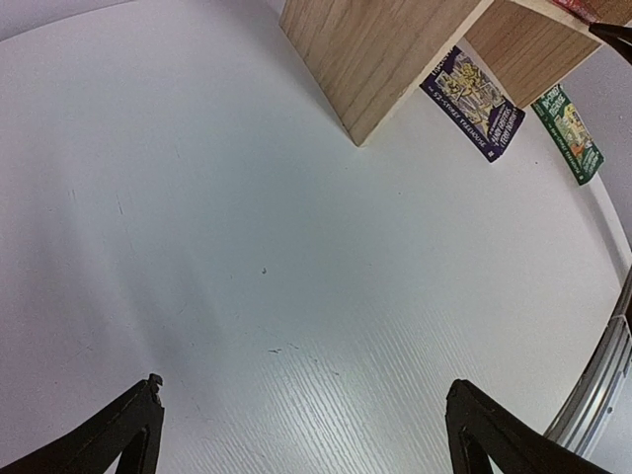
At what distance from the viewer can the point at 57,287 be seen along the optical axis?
20.4 centimetres

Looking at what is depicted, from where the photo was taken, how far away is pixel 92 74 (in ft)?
0.877

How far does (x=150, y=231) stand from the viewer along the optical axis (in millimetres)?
242

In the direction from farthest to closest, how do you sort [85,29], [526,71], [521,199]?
[526,71] > [521,199] > [85,29]

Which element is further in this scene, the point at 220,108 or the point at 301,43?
the point at 301,43

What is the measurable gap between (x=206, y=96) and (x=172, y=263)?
16.5cm

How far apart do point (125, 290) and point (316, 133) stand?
224 mm

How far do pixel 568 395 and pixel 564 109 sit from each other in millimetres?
543

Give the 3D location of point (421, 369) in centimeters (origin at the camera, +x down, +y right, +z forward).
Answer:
(12.4, 10.2, 27.3)

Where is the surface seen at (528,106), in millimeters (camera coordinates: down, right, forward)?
(-238, 421, 513)

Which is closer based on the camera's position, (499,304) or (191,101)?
(191,101)

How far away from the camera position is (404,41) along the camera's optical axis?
0.228 meters

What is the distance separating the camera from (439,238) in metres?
0.327

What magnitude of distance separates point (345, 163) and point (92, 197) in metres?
0.231

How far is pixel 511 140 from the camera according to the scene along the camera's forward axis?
1.312 ft

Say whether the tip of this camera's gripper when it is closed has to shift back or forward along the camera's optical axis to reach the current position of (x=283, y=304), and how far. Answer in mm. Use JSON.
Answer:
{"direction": "forward", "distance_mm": 164}

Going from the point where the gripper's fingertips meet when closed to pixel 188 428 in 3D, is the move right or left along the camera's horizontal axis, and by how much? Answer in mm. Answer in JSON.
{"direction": "left", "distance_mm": 85}

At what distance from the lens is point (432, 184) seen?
34.9cm

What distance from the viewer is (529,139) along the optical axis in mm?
467

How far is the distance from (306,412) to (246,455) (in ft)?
0.189

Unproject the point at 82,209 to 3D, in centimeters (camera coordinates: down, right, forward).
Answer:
(-1.7, -18.0, 22.8)

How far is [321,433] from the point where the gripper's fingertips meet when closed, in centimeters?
17.2

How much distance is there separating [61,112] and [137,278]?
0.599 feet

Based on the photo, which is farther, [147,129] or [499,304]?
[499,304]

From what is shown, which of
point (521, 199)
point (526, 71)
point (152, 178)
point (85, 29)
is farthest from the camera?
point (526, 71)

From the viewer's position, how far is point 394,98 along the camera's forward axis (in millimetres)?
262

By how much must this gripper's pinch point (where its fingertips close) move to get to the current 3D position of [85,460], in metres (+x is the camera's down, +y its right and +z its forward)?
(-0.002, -0.049, -0.042)
